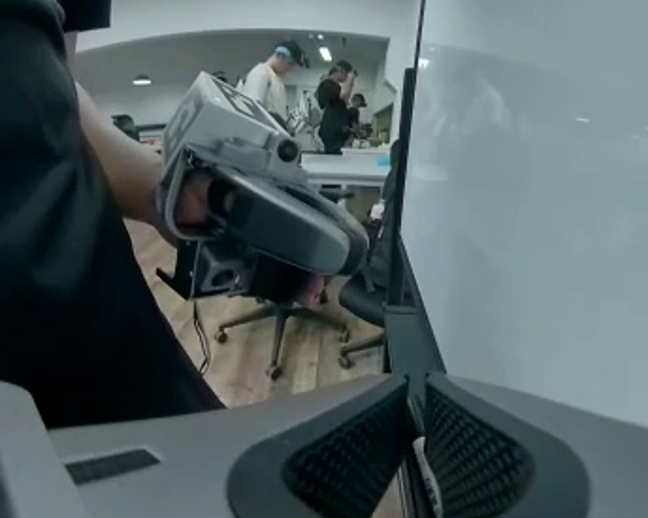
[INFO] more distant of the surface at (174, 166) / the surface at (324, 375): the surface at (324, 375)
[INFO] the surface at (502, 311) z-depth: 0.14 m
[INFO] the surface at (247, 8) range from camera: 2.63 m
[INFO] the surface at (275, 25) camera distance: 2.70 m
[INFO] deeper object, the surface at (402, 287) vs the surface at (343, 349): the surface at (343, 349)
[INFO] spatial distance the surface at (343, 349) to the surface at (502, 311): 1.28 m
